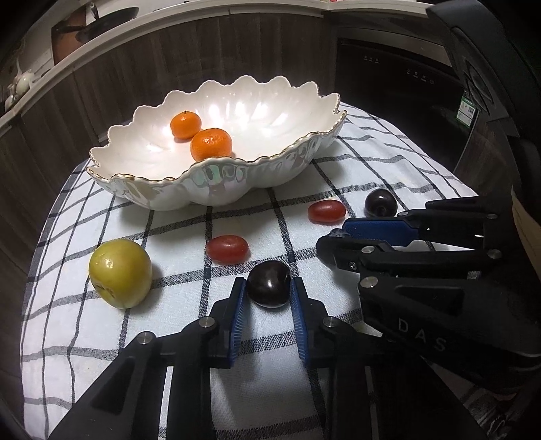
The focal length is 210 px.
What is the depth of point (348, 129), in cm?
26.1
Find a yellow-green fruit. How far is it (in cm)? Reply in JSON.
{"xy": [120, 273], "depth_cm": 9.9}
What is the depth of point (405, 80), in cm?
36.4
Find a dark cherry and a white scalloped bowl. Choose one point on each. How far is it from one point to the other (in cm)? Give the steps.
Dark cherry: pixel (269, 284), depth ≈ 11.1 cm
White scalloped bowl: pixel (216, 193), depth ≈ 12.8 cm
Offset in the image plane ≈ 6.3 cm
Depth offset = 12.8 - 11.1 = 1.7 cm
Distance = √(offset in the image plane² + depth offset²) = √(6.3² + 1.7²) = 6.5 cm
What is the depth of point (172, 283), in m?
0.134
